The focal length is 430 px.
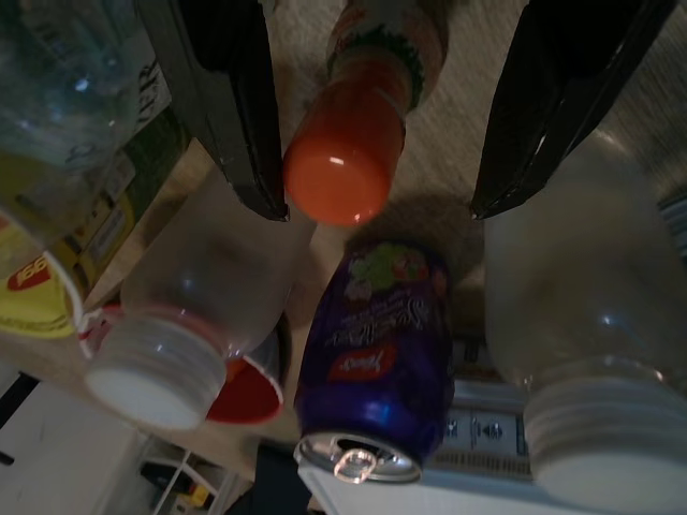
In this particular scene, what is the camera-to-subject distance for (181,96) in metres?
0.068

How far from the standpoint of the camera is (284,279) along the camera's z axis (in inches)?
6.23

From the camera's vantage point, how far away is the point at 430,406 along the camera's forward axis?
0.161 metres

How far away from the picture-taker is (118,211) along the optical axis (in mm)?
153

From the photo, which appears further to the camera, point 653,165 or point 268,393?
point 268,393

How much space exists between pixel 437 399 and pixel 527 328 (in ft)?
0.195

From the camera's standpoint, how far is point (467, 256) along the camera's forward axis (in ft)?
0.711

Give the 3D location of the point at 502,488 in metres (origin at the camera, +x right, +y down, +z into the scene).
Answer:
(0.067, 0.096, 0.180)

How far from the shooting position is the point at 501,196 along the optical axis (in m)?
0.095

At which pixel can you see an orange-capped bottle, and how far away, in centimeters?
(349,161), 8.4 centimeters

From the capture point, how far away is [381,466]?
0.538ft

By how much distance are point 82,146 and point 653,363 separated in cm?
14.5

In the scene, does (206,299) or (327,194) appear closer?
(327,194)

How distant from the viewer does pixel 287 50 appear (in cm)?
16.5

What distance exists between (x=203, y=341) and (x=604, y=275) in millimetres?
116

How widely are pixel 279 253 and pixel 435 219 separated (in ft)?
0.278

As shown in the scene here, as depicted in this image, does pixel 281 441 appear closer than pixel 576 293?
No

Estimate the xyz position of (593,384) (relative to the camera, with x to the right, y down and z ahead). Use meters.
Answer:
(0.058, 0.028, 0.099)
